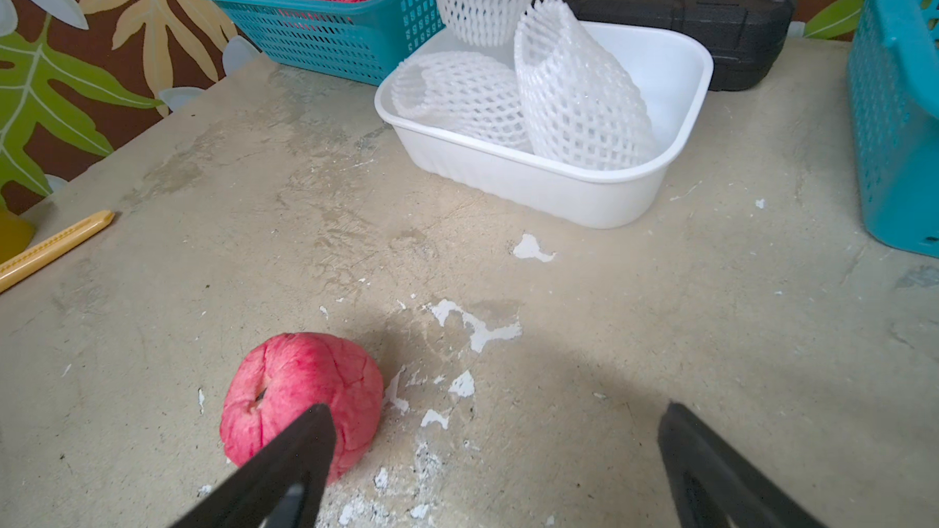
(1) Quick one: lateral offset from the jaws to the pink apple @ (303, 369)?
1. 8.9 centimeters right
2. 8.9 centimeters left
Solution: 2
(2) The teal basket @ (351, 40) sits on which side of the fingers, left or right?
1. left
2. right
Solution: 1
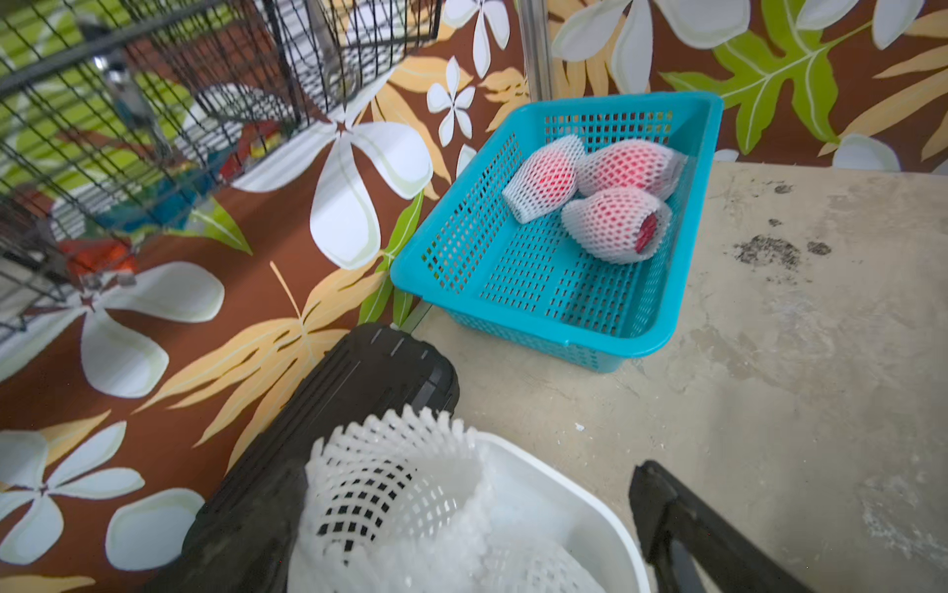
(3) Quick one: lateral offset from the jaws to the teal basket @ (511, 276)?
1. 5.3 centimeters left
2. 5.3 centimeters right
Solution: 2
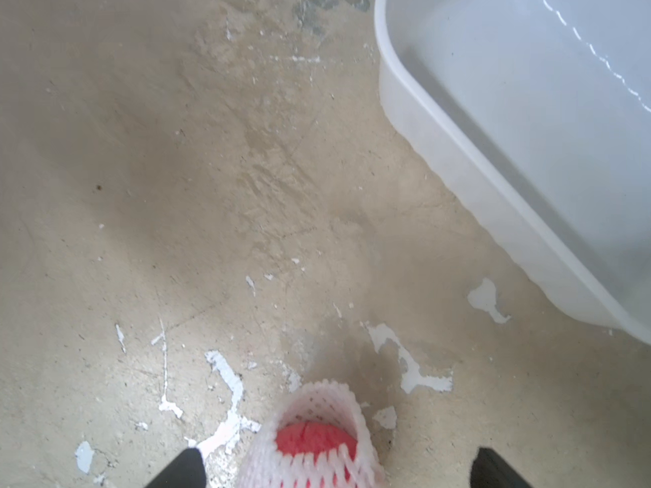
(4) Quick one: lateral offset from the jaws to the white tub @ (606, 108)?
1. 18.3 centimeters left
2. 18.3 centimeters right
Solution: 2
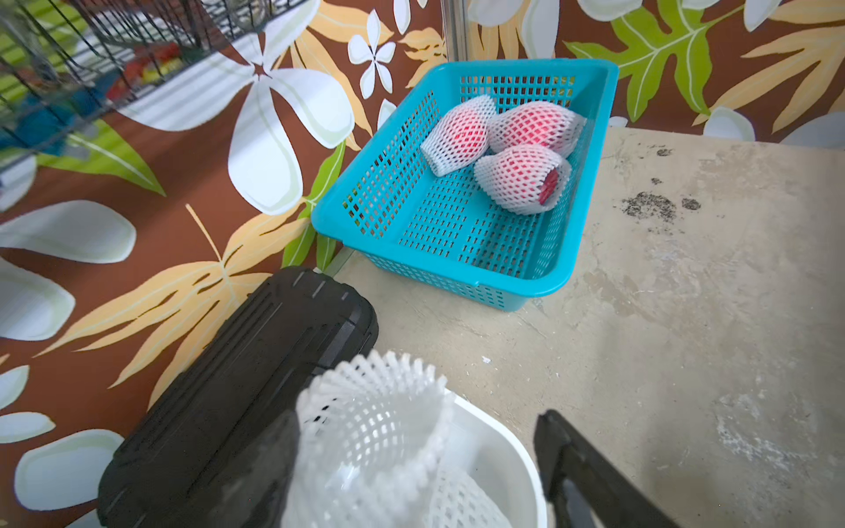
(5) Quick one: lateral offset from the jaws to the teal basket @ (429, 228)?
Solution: 1.3 centimeters right
